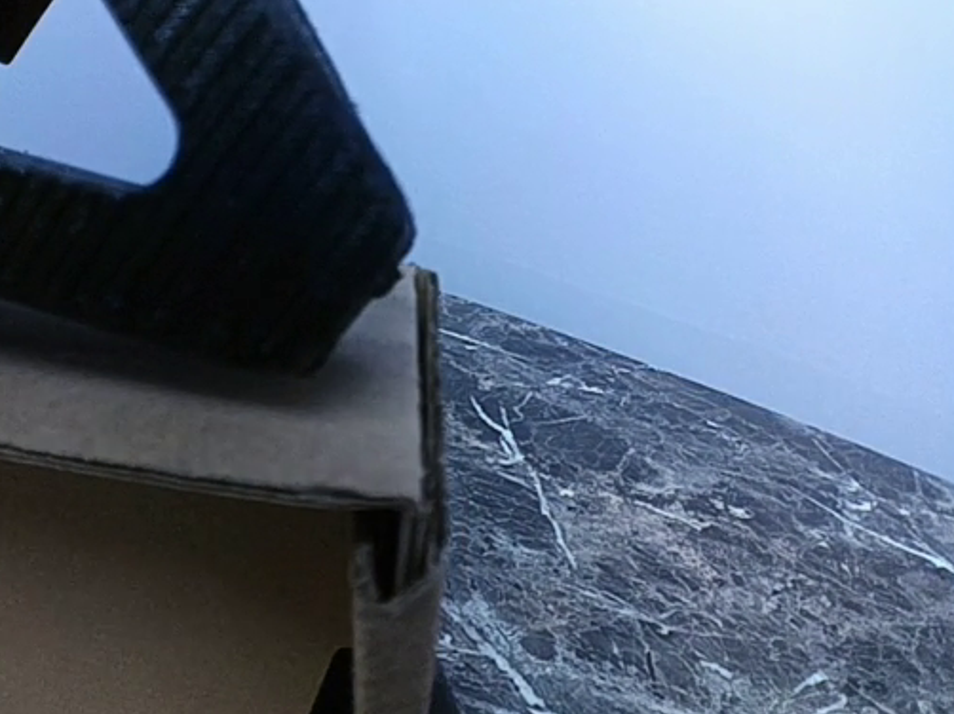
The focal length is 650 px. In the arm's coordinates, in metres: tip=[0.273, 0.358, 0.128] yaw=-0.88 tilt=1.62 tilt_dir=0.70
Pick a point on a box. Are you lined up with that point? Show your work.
Box: pixel (99, 564)
Spot straight below the gripper: below the picture
Error right in the picture ≈ -0.062 m
Error up in the picture ≈ 0.035 m
Picture right, in the arm's axes = (cos(yaw), sin(yaw)) = (cos(-0.88), sin(-0.88)) = (0.637, -0.771)
Picture up, in the arm's axes = (-sin(yaw), cos(yaw)) = (0.771, 0.637)
Move = error right × picture right + error up × picture up = -0.062 × (0.637, -0.771) + 0.035 × (0.771, 0.637) = (-0.013, 0.070) m
Target = tip + move = (0.273, 0.358) + (-0.013, 0.070) = (0.260, 0.428) m
Distance to move = √((-0.013)² + 0.070²) = 0.071 m
Lined up (within 0.02 m)? 0.071 ≥ 0.02, so no
